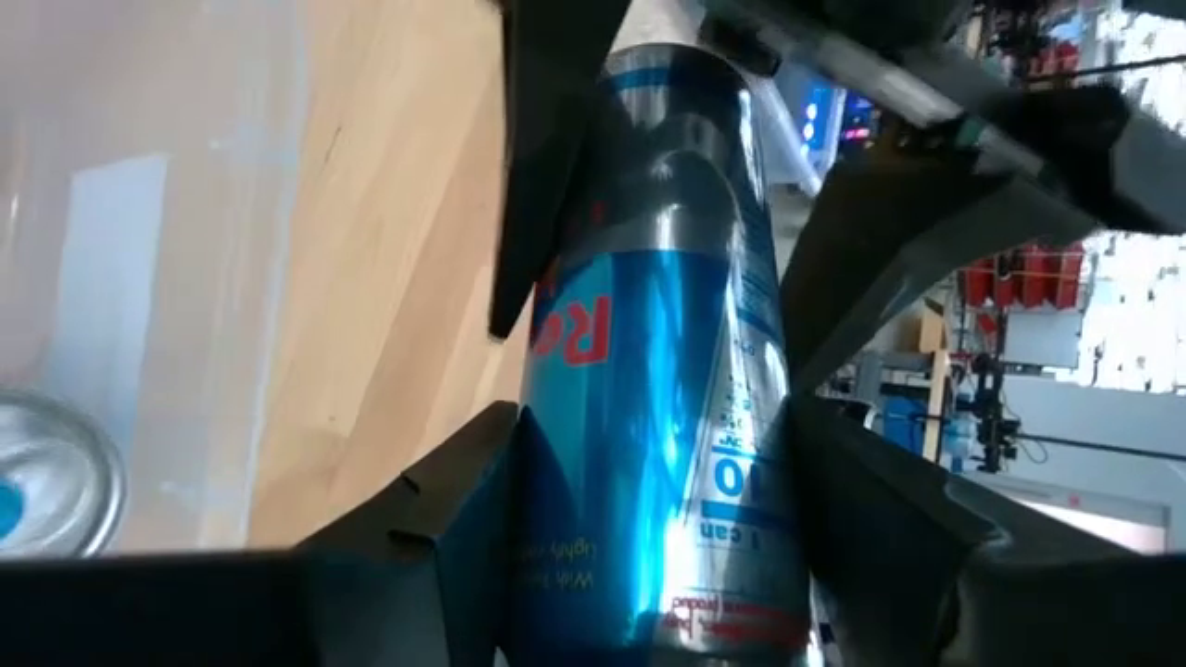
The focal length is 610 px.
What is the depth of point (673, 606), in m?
0.08
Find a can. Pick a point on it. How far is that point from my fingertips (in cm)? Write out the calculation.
Where the fingertips would meet: at (648, 434), depth ~ 10.9 cm
Can: at (660, 582), depth ~ 7.9 cm
Ahead = object depth - fingertip depth = 7.9 - 10.9 = -3.0 cm
Right of the fingertips ~ -0.1 cm
Down from the fingertips ~ 1.4 cm
Distance = sqrt(ahead**2 + right**2 + down**2) = sqrt((-3.0)**2 + (-0.1)**2 + 1.4**2) = 3.3 cm
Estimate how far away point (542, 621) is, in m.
0.08
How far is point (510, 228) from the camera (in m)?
0.12
